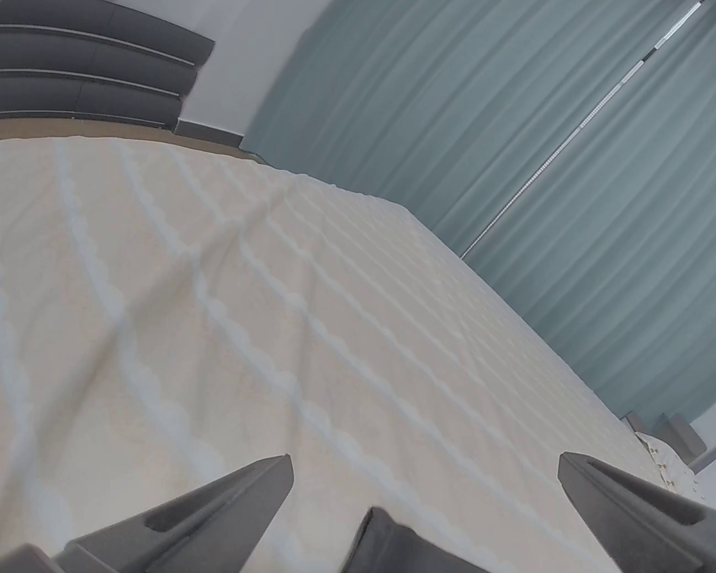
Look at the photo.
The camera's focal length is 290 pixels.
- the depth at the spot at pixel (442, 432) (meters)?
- It's about 0.240 m away.
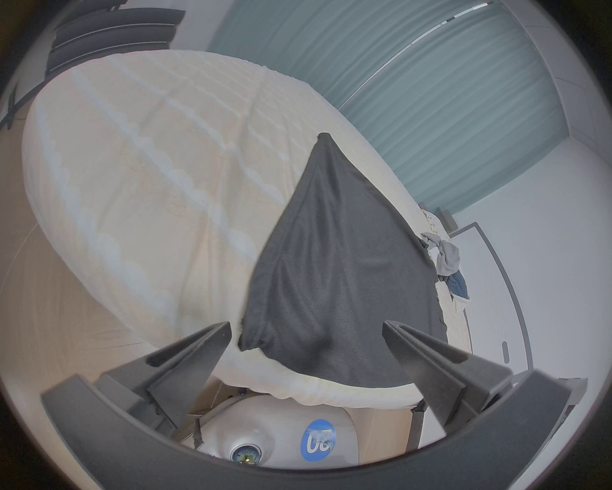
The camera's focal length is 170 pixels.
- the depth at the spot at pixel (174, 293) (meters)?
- It's about 0.085 m away.
